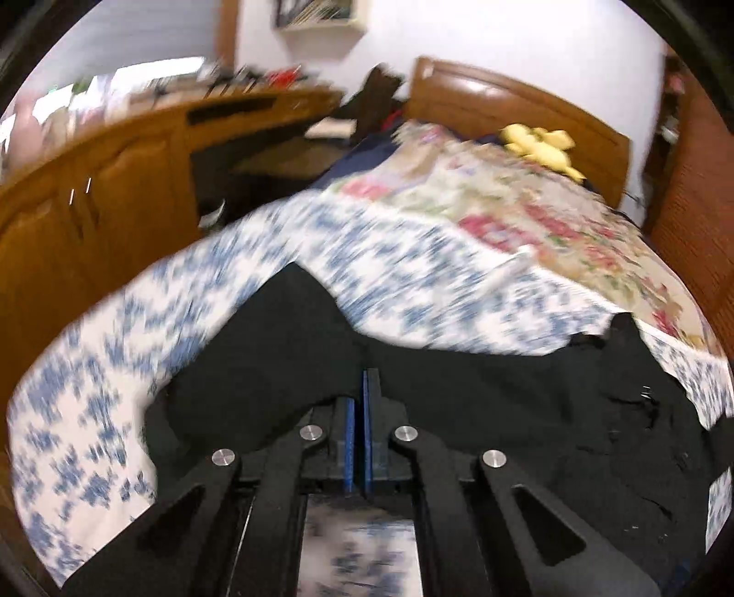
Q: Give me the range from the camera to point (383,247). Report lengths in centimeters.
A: 37.1 centimeters
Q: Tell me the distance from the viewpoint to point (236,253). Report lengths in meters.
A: 0.335 meters
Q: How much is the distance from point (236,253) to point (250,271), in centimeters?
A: 4.9 centimeters
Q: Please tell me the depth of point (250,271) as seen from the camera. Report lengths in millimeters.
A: 309 millimeters
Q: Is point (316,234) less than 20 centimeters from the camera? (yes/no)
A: no
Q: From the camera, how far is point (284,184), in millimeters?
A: 827 millimeters
